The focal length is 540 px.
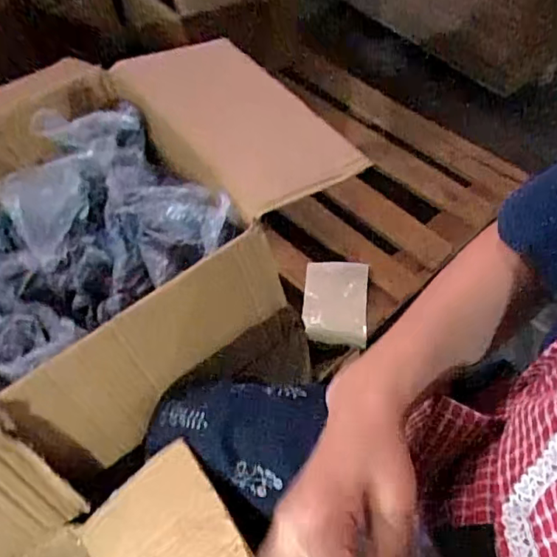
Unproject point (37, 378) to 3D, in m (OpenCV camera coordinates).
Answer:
(-0.233, 0.101, 0.558)

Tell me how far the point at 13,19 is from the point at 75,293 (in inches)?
23.63

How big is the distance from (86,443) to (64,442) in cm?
2.4

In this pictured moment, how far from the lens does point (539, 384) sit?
0.292 metres

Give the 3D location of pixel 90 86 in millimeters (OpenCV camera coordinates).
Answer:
(-277, -280, 919)

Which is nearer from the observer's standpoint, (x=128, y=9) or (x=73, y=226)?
(x=73, y=226)

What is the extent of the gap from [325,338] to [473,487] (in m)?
0.703

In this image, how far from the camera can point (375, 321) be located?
107.6 centimetres

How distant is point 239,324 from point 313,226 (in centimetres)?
64.8

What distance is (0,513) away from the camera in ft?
1.854

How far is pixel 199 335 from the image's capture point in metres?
0.654

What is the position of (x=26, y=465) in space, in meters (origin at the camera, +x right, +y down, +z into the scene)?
(-0.247, 0.188, 0.554)

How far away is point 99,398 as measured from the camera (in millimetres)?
607

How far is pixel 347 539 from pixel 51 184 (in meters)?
0.644

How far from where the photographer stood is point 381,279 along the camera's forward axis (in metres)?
1.176

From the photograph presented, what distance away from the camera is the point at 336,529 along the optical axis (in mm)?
253

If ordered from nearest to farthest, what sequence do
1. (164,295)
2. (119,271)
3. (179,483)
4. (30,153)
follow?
1. (179,483)
2. (164,295)
3. (119,271)
4. (30,153)

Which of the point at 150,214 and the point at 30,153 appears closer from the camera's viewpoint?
the point at 150,214

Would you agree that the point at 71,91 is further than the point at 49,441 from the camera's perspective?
Yes

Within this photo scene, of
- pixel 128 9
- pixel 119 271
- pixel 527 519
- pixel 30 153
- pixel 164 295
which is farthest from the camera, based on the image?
pixel 128 9

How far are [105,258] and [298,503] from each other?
586 mm

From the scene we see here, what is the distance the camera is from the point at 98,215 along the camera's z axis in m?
0.799

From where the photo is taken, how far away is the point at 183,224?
0.739 m
